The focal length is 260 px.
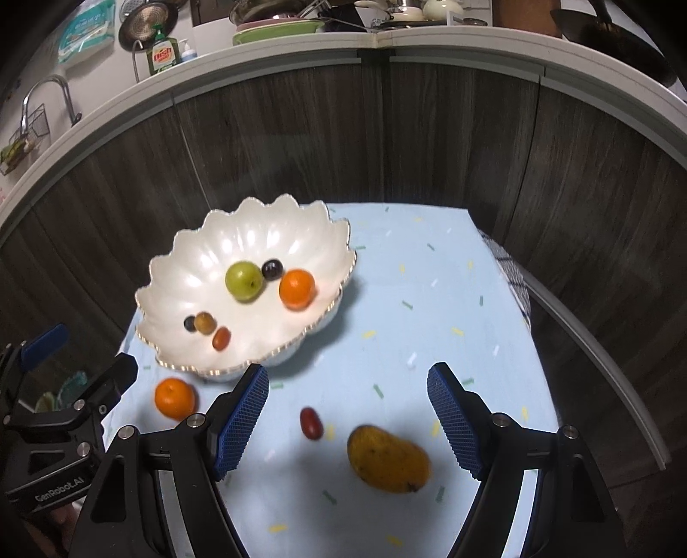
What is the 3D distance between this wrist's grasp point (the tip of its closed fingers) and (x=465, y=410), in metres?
0.065

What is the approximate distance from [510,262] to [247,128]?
1.735 ft

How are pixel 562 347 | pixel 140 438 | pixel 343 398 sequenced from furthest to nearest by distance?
1. pixel 562 347
2. pixel 343 398
3. pixel 140 438

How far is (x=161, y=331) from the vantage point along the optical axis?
259 millimetres

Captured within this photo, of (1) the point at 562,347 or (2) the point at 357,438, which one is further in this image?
(1) the point at 562,347

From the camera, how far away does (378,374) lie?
0.255 meters

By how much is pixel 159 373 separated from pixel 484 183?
0.575m

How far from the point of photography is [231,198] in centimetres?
50.7

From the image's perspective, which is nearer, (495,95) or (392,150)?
(495,95)

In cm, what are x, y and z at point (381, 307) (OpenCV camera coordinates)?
(4.0, 1.4, 31.0)

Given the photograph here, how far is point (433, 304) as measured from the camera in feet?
0.998

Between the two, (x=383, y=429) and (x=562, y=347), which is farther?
(x=562, y=347)

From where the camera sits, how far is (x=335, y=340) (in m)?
0.286

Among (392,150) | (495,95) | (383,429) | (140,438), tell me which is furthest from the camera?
(392,150)

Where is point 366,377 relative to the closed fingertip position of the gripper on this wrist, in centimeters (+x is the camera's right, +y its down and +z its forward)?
(1.7, 4.5, 12.5)

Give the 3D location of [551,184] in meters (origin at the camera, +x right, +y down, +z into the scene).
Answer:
(0.292, -0.158, 0.270)

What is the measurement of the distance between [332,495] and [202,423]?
0.171m

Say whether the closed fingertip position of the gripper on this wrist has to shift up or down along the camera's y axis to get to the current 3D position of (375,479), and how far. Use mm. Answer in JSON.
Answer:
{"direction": "down", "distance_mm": 104}

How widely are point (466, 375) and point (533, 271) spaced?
0.267m

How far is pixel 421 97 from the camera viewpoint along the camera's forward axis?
40.0 centimetres

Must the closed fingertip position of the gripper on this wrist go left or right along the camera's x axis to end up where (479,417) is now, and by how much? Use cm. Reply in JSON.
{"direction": "right", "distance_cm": 4.2}

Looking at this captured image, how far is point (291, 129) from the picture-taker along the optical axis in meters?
0.468

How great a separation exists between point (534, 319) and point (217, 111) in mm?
712

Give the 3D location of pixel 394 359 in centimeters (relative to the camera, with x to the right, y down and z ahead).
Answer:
(4.9, 6.6, 26.4)

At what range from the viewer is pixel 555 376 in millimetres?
385

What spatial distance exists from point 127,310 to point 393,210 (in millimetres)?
685

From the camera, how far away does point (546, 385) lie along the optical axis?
210mm
